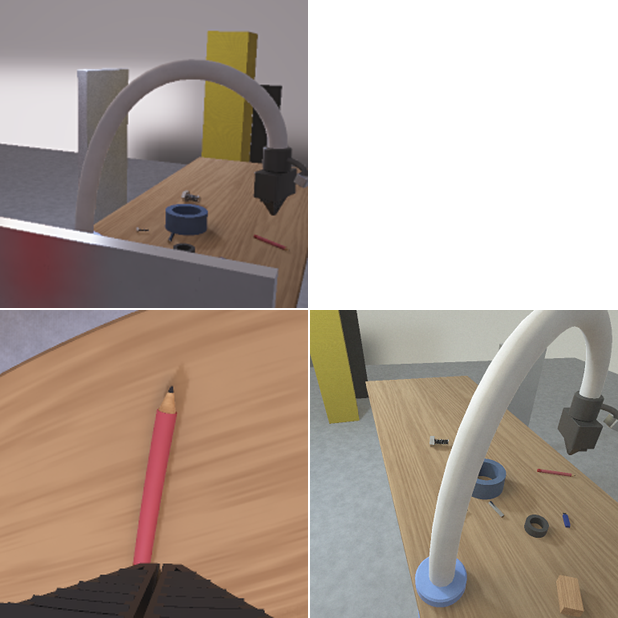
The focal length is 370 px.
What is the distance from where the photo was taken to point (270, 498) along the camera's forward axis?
18.0 cm

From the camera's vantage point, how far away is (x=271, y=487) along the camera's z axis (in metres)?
0.178

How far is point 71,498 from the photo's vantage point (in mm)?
199

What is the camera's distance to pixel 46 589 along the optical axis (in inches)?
8.85

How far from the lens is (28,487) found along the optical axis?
0.201m

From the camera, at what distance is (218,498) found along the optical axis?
18.5 cm
